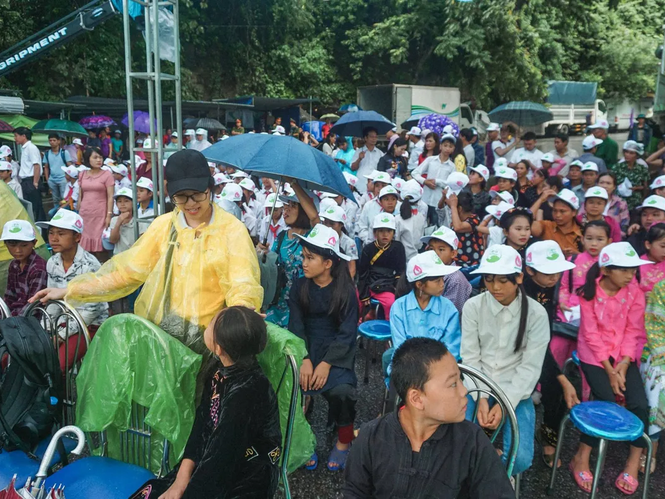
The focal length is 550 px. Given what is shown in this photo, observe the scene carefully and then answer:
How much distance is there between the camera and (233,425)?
227 cm

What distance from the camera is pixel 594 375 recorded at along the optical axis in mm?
3391

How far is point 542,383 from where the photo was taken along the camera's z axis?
3.57m

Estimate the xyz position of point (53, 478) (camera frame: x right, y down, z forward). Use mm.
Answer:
(-1224, 1004, 2406)

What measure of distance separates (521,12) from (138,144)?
584 inches

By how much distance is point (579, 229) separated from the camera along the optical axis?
5.33m

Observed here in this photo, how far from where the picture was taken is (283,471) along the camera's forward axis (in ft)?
8.64

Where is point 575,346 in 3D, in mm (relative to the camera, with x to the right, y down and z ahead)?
(1692, 675, 3855)

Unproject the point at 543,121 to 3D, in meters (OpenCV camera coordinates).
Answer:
(4.88, -2.96, 12.78)

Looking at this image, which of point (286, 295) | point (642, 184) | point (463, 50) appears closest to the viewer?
point (286, 295)

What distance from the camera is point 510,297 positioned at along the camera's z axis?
10.3 feet

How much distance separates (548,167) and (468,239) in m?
3.04

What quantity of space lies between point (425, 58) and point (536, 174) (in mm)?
17448

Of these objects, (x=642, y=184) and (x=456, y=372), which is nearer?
(x=456, y=372)

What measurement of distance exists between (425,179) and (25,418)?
19.8ft

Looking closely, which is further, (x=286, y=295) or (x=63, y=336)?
(x=286, y=295)

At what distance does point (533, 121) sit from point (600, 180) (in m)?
6.91

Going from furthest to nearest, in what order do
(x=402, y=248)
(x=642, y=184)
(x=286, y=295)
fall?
(x=642, y=184) > (x=402, y=248) > (x=286, y=295)

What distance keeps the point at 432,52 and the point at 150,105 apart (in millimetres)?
20110

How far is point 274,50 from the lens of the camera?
73.1ft

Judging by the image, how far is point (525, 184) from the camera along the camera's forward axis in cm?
728

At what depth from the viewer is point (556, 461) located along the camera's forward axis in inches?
127

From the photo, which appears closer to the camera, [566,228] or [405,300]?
[405,300]
